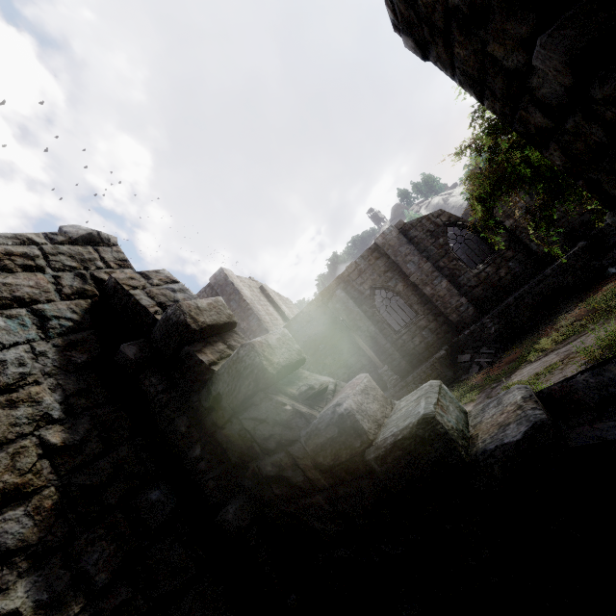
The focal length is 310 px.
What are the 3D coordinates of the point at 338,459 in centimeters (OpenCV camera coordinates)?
(26, 130, 263)

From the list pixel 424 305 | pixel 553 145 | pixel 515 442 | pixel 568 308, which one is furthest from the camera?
pixel 424 305

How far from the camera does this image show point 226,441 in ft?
10.7

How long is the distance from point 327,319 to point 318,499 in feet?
53.4

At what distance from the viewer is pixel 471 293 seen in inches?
661

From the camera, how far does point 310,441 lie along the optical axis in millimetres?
2742

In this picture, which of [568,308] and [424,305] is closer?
[568,308]

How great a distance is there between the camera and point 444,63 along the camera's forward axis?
104 inches

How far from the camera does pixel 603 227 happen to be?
14383mm

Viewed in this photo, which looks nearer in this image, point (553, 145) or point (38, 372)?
point (553, 145)

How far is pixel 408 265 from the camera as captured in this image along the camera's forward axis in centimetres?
1748

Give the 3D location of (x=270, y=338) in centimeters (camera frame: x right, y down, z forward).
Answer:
(-40, 32, 329)

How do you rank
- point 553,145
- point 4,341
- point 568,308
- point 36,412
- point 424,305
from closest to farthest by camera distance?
point 553,145
point 36,412
point 4,341
point 568,308
point 424,305

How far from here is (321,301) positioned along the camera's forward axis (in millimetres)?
19234

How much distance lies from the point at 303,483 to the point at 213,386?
1.31m

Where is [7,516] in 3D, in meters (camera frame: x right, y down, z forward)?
(-2.27, 1.57, 2.32)

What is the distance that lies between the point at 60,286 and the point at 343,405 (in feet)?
12.3

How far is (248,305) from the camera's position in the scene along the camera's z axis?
20.3m

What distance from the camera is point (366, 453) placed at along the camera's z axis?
250cm

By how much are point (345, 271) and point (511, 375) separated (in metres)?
10.5

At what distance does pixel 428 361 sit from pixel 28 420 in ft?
51.5

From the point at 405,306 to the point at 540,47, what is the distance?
3119 cm

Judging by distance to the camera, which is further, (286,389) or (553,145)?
(286,389)
